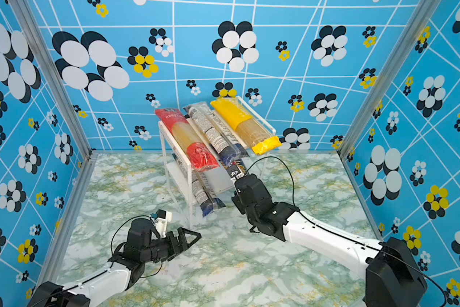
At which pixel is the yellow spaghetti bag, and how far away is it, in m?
(251, 127), 0.780 m
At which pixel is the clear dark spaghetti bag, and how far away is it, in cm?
(204, 191), 84.6 cm
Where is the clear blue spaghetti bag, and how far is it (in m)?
(202, 116), 0.813 m
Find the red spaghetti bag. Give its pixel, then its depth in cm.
(201, 158), 68.3 cm
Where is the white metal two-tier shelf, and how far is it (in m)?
(176, 175), 0.893 m
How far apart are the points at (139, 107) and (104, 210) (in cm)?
43.6
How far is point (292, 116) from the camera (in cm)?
112.3
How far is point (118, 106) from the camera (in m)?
1.091
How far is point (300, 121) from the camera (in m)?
1.124
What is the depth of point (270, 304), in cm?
82.1
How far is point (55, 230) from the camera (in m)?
1.024
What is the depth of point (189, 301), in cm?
82.6
